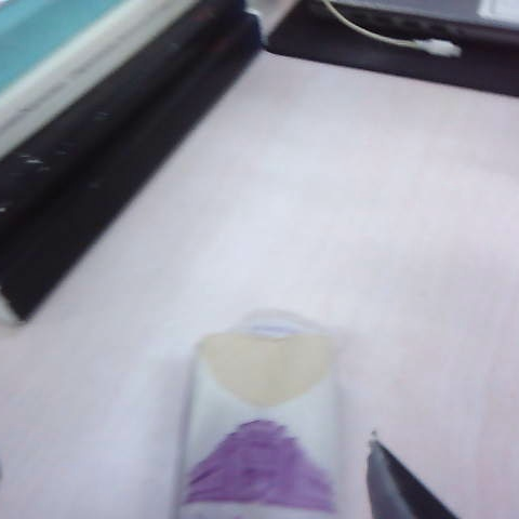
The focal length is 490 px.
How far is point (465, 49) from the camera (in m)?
0.378
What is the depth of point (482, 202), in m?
0.273
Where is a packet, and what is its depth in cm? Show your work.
Pixel: (263, 433)
Opposite edges: (187, 416), (341, 416)
Apparent size = 341 - 187 = 154 px
Physical size ≈ 5.5 cm
Distance from the camera = focal length * physical size / apparent size = 490 * 5.5 / 154 = 17.5 cm
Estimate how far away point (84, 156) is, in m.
0.252
